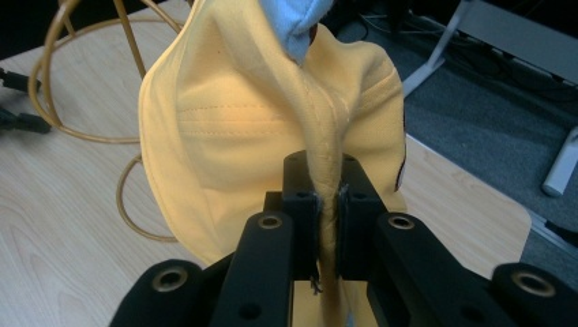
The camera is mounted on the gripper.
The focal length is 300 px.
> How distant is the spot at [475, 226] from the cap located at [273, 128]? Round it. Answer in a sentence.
That's roughly 39cm.
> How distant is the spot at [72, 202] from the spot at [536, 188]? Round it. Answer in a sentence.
That's roughly 150cm.
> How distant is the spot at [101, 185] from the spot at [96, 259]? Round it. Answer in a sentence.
That's roughly 10cm.
